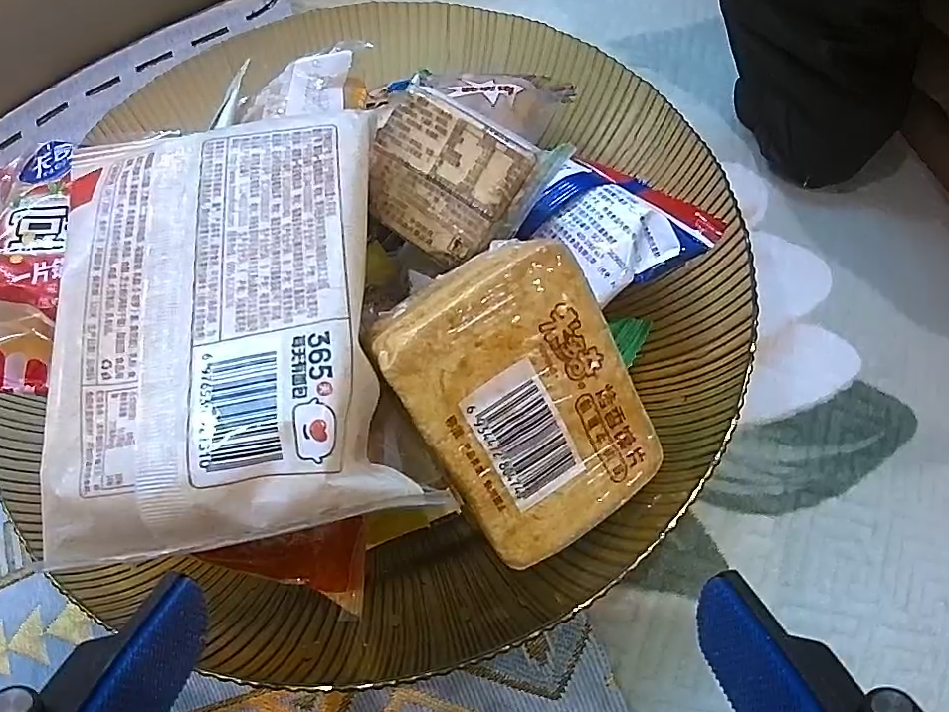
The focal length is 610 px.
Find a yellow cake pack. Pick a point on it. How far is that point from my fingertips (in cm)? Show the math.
Where the fingertips would meet: at (457, 569), depth: about 12.9 cm
Yellow cake pack: at (519, 399), depth: about 15.8 cm
Ahead = object depth - fingertip depth = 15.8 - 12.9 = 2.9 cm
Right of the fingertips: about 1.6 cm
Down from the fingertips: about -3.7 cm
Total distance = sqrt(ahead^2 + right^2 + down^2) = sqrt(2.9^2 + 1.6^2 + (-3.7)^2) = 5.0 cm
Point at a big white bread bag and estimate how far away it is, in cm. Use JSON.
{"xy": [211, 339], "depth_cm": 15.1}
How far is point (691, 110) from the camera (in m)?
0.308
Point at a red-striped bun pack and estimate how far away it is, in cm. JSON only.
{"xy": [12, 269], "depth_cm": 16.3}
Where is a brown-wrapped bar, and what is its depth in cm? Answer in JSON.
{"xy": [450, 170], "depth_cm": 18.8}
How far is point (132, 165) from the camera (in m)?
0.165
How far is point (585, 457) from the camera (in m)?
0.165
